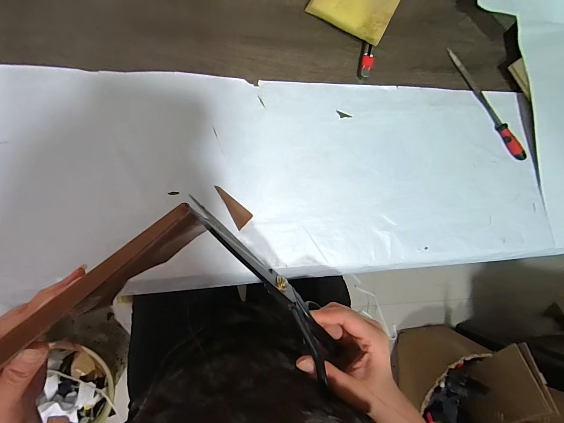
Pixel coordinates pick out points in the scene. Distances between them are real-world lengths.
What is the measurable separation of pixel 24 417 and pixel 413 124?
0.536 metres

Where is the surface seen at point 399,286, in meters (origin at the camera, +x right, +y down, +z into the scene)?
(0.467, 0.300, 1.130)

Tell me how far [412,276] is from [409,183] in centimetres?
87.5

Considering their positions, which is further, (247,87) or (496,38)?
(496,38)

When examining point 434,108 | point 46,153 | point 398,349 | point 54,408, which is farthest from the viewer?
point 398,349

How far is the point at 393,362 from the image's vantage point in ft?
3.571

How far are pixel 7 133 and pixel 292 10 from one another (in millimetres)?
373

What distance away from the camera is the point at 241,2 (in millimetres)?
370

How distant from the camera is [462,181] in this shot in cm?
40.5

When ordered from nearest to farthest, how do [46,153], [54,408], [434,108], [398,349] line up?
[46,153], [434,108], [54,408], [398,349]

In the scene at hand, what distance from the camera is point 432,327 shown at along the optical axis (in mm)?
1121

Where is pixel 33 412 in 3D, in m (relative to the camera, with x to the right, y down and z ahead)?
(-0.232, 0.187, 0.265)

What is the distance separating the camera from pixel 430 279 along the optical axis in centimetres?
115.9

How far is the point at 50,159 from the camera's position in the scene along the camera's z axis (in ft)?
1.063

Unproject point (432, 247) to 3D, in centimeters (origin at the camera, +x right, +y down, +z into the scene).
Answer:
(21.1, 5.0, 39.9)

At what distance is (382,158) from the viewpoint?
392 mm

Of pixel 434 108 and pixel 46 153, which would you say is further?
pixel 434 108

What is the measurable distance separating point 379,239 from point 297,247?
112 millimetres

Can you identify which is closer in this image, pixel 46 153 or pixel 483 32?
pixel 46 153

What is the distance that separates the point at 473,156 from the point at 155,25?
0.462 m

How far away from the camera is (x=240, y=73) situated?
1.209ft

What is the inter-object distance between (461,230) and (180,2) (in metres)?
0.486

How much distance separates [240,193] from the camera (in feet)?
1.176
